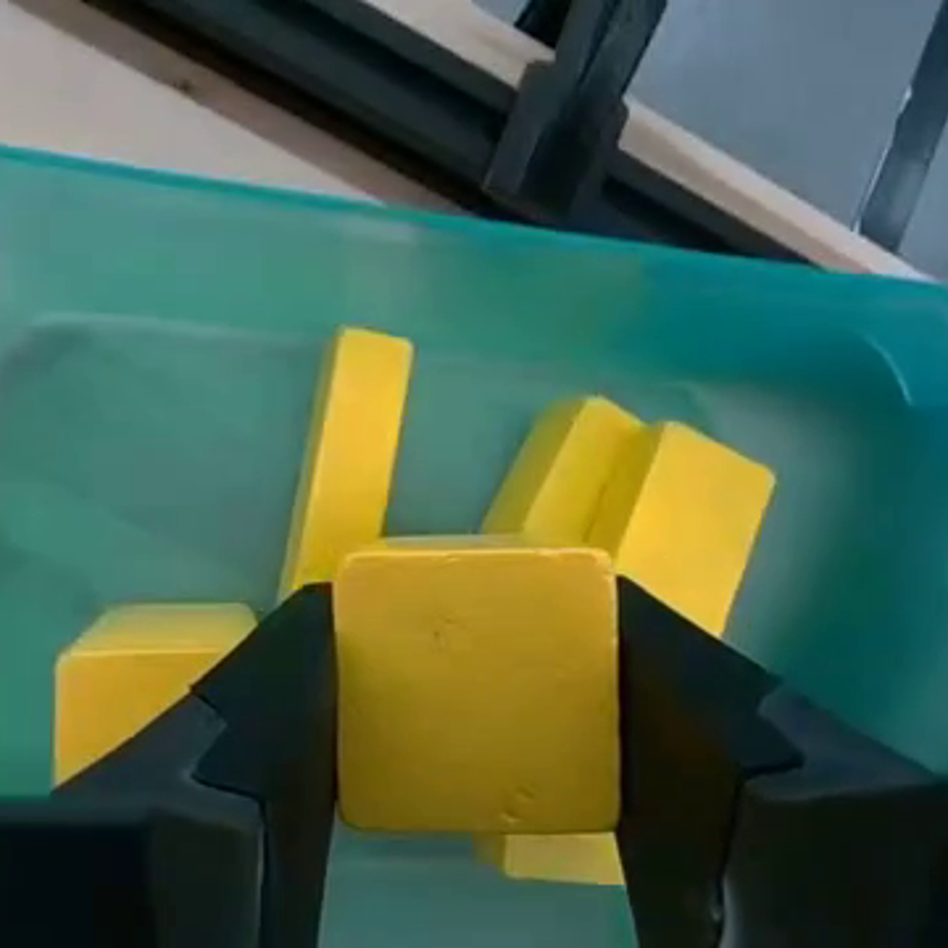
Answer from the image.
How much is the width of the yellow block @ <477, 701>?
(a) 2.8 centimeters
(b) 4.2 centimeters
(a) 2.8 centimeters
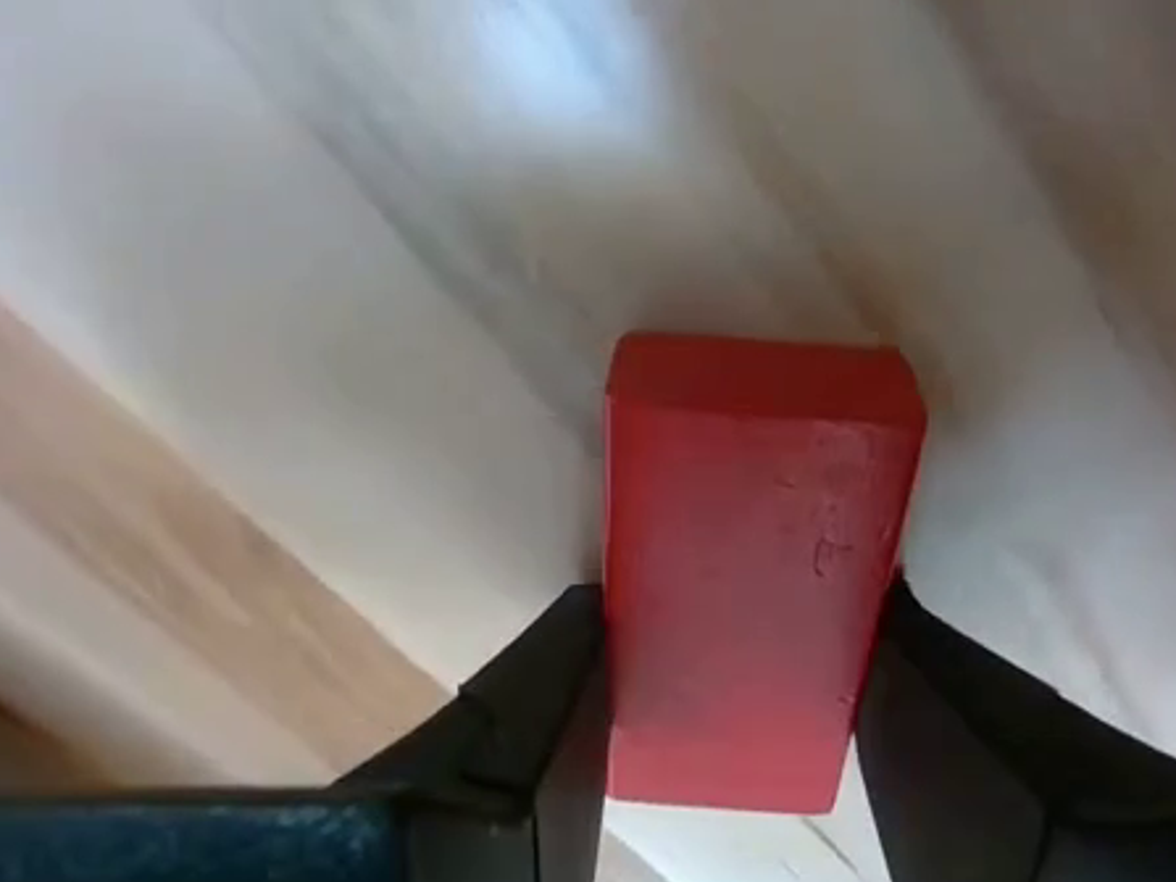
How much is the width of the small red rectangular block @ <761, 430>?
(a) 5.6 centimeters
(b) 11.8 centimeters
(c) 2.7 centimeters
(c) 2.7 centimeters
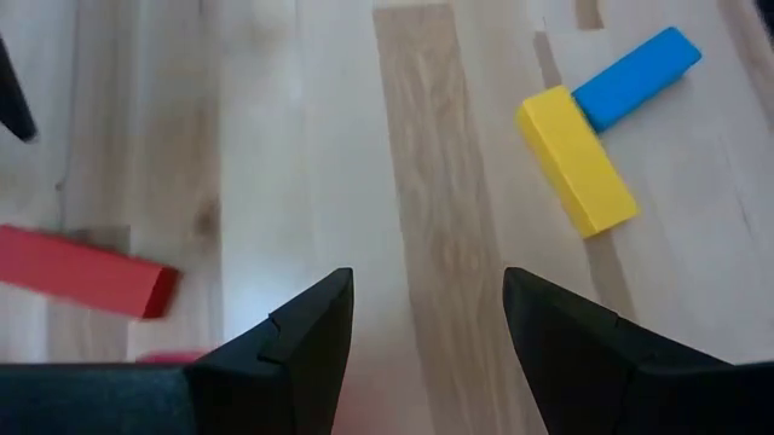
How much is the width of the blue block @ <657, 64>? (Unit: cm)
2.5 centimeters
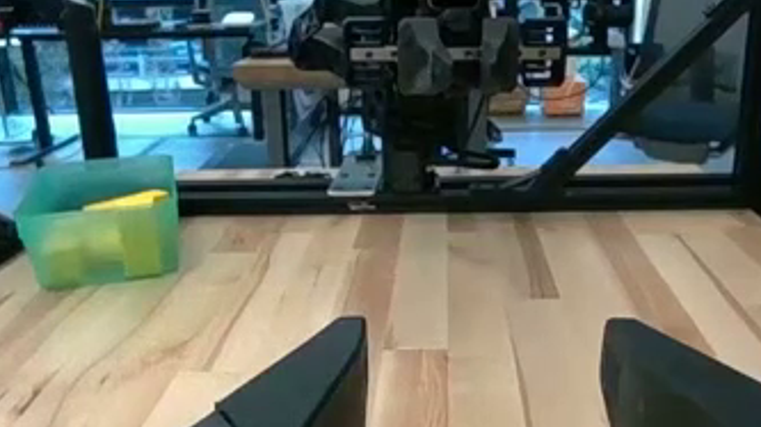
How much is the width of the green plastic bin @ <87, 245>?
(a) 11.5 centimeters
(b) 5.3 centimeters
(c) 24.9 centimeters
(a) 11.5 centimeters
